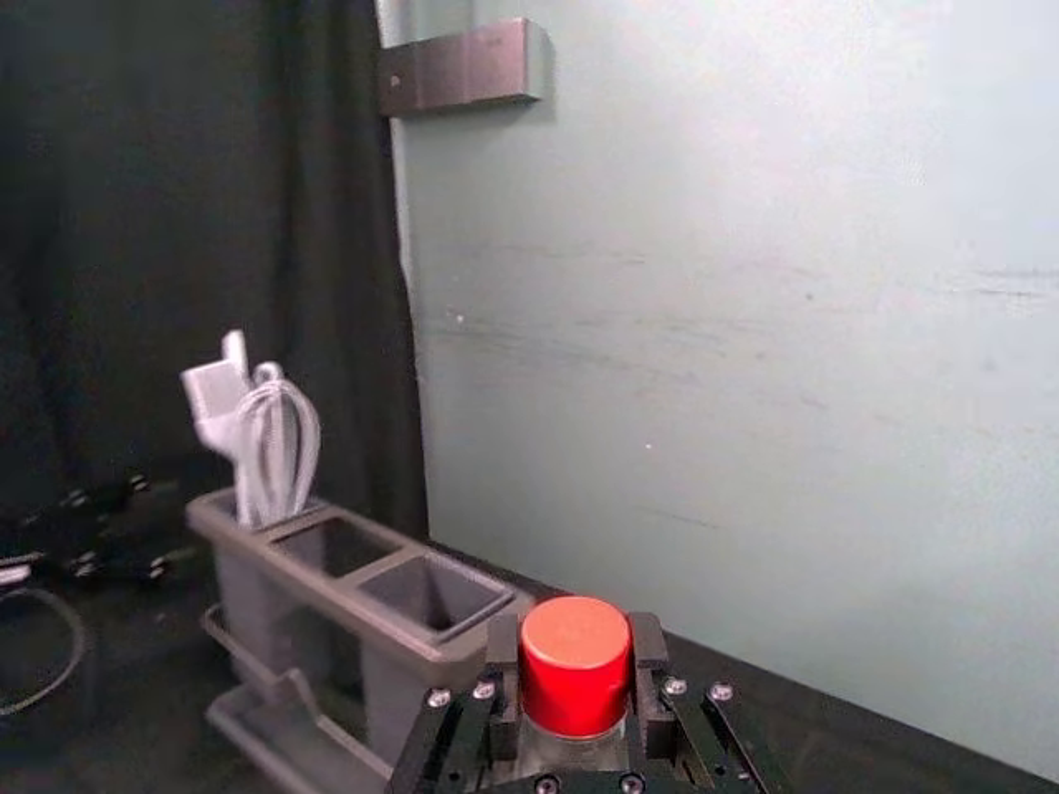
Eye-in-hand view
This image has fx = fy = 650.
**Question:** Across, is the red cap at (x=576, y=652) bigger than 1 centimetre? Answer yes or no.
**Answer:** yes

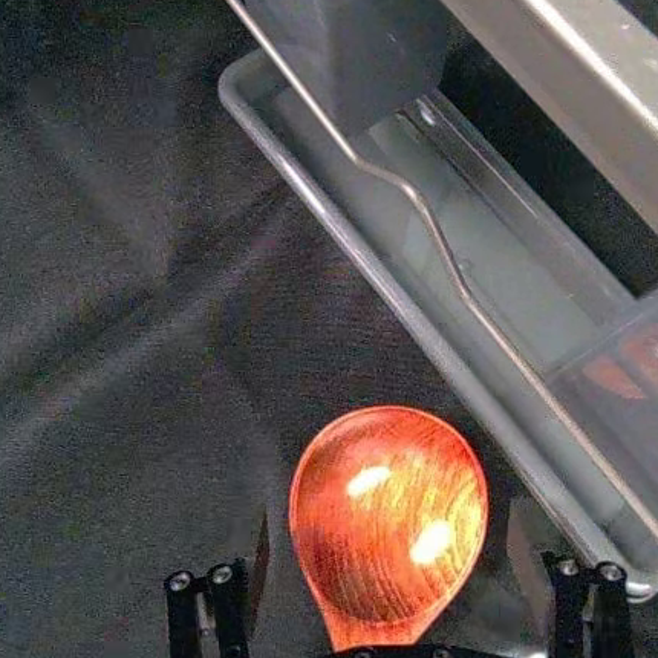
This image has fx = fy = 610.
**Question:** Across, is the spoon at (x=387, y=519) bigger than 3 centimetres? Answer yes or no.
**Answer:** yes

